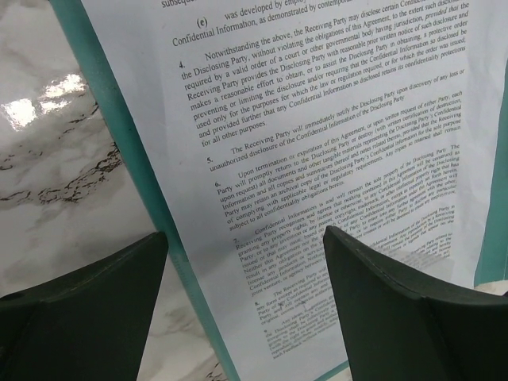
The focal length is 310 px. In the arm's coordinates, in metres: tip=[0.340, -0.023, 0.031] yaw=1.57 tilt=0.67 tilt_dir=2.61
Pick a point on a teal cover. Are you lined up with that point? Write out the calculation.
Teal cover: at (124, 128)
Going straight down, the gripper lands at: (231, 220)
Gap right in the image ~ -0.047 m
Gap up in the image ~ 0.049 m
Image right, in the arm's axes = (cos(yaw), sin(yaw)) = (cos(1.57), sin(1.57)) = (0.001, 1.000)
Image up, in the arm's axes = (-sin(yaw), cos(yaw)) = (-1.000, 0.001)
Move = gap right * image right + gap up * image up = -0.047 * (0.001, 1.000) + 0.049 * (-1.000, 0.001) = (-0.049, -0.047) m
Target = tip + move = (0.340, -0.023) + (-0.049, -0.047) = (0.291, -0.070) m
Length of the move = sqrt((-0.049)**2 + (-0.047)**2) = 0.068 m
Lined up (within 0.02 m)? 0.068 >= 0.02, so no
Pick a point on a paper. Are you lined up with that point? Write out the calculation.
Paper: at (346, 114)
Going straight down, the gripper lands at: (231, 220)
Gap right in the image ~ 0.067 m
Gap up in the image ~ 0.053 m
Image right, in the arm's axes = (cos(yaw), sin(yaw)) = (cos(1.57), sin(1.57)) = (0.001, 1.000)
Image up, in the arm's axes = (-sin(yaw), cos(yaw)) = (-1.000, 0.001)
Move = gap right * image right + gap up * image up = 0.067 * (0.001, 1.000) + 0.053 * (-1.000, 0.001) = (-0.053, 0.067) m
Target = tip + move = (0.340, -0.023) + (-0.053, 0.067) = (0.287, 0.044) m
Length of the move = sqrt((-0.053)**2 + 0.067**2) = 0.085 m
Lined up (within 0.02 m)? 0.085 >= 0.02, so no
